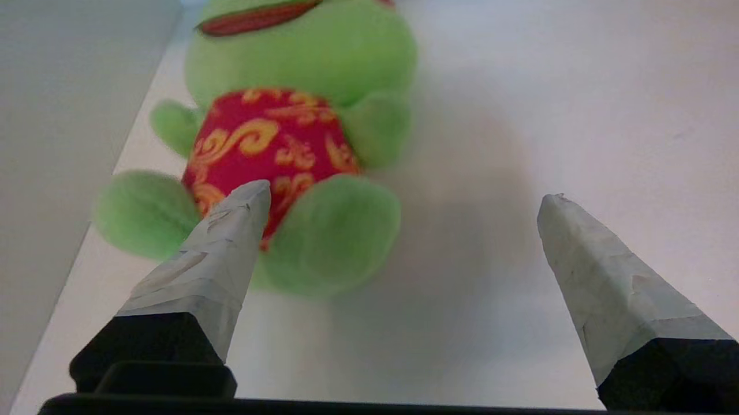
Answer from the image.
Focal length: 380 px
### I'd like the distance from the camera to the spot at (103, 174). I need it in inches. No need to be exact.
9in

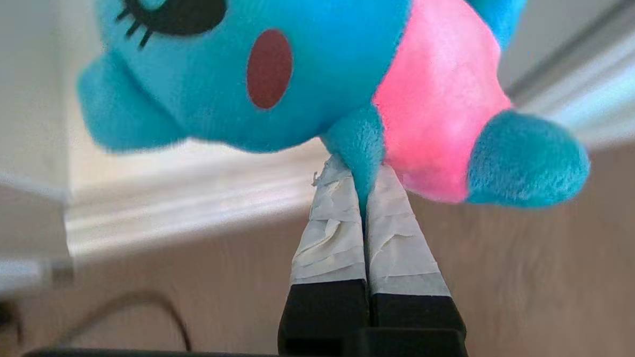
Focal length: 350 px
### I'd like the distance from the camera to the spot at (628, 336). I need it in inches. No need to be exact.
25in

